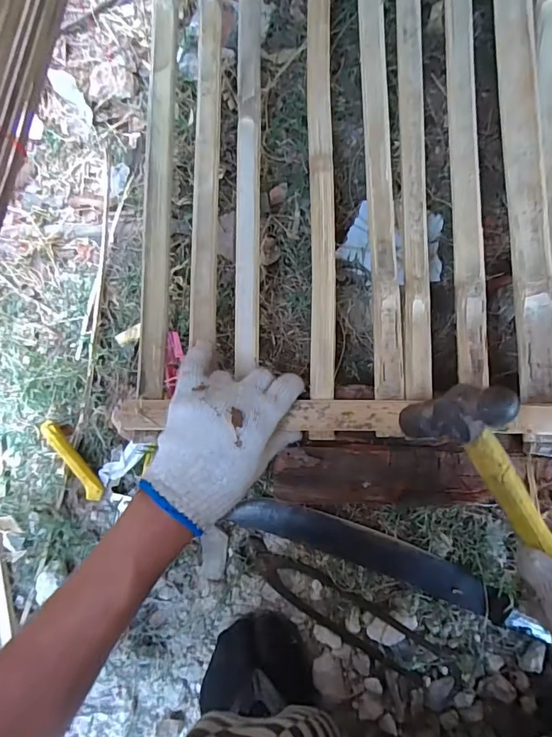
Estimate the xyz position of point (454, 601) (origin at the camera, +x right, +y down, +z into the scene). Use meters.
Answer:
(0.176, 0.230, 0.445)

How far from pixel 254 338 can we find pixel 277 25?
372mm

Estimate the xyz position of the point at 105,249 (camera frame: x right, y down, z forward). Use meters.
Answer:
(-0.193, -0.135, 0.526)

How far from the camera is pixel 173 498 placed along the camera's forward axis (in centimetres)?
34.7

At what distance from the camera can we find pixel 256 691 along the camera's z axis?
415 mm

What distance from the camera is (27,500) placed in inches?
19.35

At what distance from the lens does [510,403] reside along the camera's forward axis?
11.23 inches

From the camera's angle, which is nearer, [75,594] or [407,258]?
[75,594]

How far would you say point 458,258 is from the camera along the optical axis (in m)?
0.438

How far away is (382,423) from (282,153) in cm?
31.8

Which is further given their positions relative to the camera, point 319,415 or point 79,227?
point 79,227

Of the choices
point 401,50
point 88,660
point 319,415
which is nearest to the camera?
point 88,660

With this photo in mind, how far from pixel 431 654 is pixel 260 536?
7.89 inches

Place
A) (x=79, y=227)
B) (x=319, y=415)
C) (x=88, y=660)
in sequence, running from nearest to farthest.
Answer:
(x=88, y=660) → (x=319, y=415) → (x=79, y=227)

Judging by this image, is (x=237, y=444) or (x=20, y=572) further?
(x=20, y=572)

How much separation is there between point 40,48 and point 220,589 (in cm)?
52.9

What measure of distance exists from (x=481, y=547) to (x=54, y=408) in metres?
0.470

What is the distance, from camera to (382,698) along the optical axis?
0.428 m

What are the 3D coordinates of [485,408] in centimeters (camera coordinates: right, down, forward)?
(13.5, 2.6, 29.4)

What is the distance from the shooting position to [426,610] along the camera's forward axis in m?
0.444

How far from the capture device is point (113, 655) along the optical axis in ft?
1.531

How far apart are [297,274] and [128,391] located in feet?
0.734

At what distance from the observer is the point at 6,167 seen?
0.405 m
